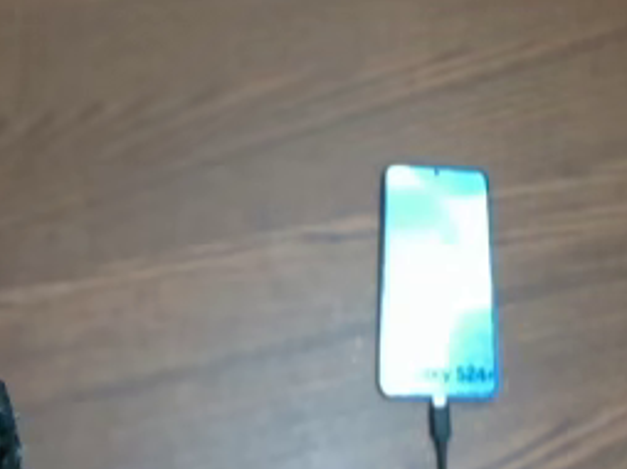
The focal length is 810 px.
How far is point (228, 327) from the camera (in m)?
0.498
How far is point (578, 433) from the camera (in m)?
0.509
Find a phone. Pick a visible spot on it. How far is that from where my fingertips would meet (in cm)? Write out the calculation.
Where the fingertips would meet: at (403, 422), depth ≈ 9.5 cm
Phone: at (440, 297), depth ≈ 52.5 cm
Ahead = object depth - fingertip depth = 52.5 - 9.5 = 43.0 cm
Right of the fingertips ≈ 2.0 cm
Down from the fingertips ≈ 7.0 cm
Distance = √(ahead² + right² + down²) = √(43.0² + 2.0² + 7.0²) = 43.6 cm
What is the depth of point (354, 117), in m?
0.586
